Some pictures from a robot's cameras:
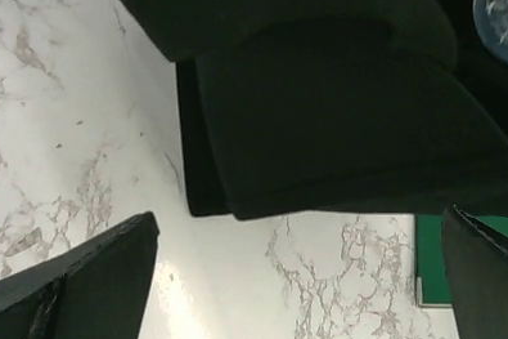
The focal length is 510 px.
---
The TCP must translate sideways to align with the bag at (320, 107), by 1.1 cm to the right.
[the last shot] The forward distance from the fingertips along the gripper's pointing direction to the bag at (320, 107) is 10.0 cm.
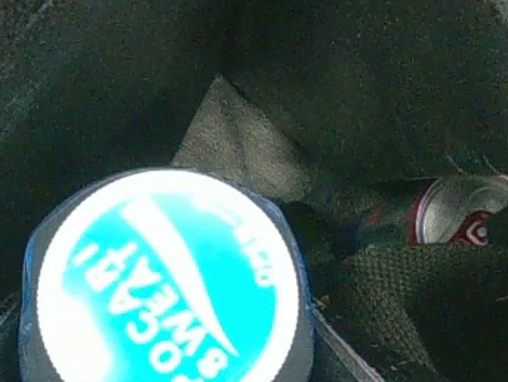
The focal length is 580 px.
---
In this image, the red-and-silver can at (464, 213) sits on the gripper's right.
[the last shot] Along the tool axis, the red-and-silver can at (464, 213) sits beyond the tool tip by 6.0 cm.
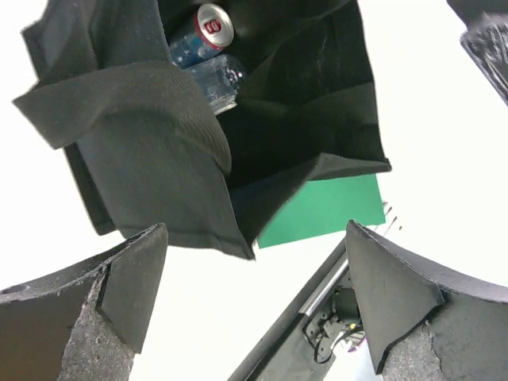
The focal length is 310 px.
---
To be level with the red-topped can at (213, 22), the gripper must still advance 31.0 cm.
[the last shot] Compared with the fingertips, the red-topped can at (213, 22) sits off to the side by 5.2 cm to the left.
